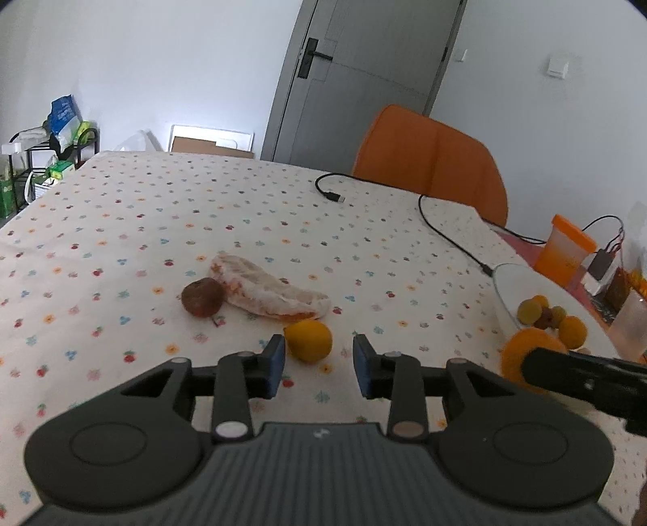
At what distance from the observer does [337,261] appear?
0.873ft

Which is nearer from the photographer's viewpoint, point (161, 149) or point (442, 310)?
point (442, 310)

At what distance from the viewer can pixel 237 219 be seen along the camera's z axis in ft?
0.92

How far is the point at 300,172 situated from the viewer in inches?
17.65

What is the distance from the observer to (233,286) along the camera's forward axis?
7.02 inches

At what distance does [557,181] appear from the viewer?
2.566 ft

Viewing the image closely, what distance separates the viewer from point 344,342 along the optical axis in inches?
7.51

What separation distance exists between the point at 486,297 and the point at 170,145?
1.63 meters

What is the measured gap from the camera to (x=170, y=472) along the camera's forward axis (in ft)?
0.14

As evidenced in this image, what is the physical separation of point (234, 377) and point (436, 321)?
0.621 ft

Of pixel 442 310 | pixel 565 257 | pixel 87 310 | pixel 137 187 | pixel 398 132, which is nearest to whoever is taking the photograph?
pixel 87 310

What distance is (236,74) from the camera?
1.27 metres

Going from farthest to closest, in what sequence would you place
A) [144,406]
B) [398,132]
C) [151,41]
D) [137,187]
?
[151,41] → [398,132] → [137,187] → [144,406]

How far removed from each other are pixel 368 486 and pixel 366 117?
173.8 cm

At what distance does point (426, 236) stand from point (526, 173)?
0.92 meters

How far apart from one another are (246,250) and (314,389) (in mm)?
134

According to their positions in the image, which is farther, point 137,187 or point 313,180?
point 313,180

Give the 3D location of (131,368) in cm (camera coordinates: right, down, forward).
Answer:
(-10.0, 5.2, 12.9)

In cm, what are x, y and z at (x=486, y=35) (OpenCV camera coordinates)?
(84.5, -120.7, 101.5)

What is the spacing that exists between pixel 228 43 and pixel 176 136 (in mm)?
569

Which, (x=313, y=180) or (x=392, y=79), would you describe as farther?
(x=392, y=79)

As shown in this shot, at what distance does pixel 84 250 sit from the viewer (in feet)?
0.60

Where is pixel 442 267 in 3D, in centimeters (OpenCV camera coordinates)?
(13.2, -0.3, 31.4)
